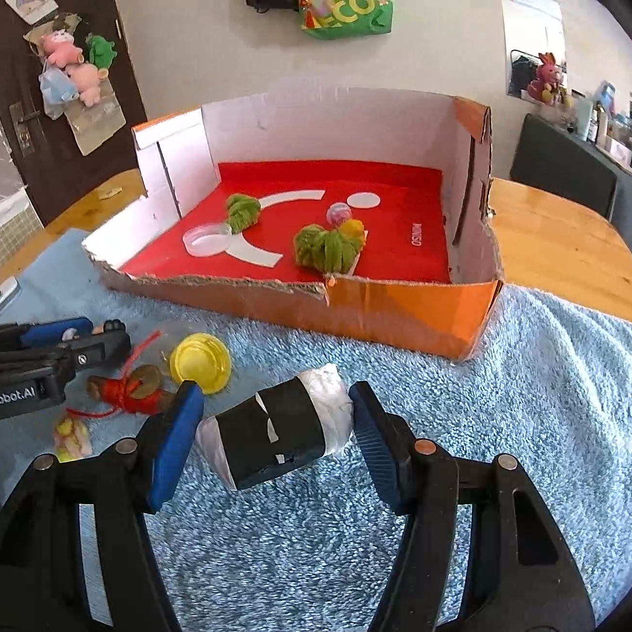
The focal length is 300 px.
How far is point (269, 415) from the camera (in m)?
0.106
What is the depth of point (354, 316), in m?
0.139
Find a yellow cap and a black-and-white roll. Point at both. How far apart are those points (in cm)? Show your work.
Yellow cap: pixel (201, 356), depth ~ 15.1 cm
Black-and-white roll: pixel (301, 420), depth ~ 10.4 cm
Difference across the image ~ 5.0 cm
Depth difference = 15.1 - 10.4 = 4.7 cm
Total distance = sqrt(difference across the image**2 + depth difference**2) = sqrt(5.0**2 + 4.7**2) = 6.9 cm
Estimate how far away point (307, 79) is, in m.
0.972
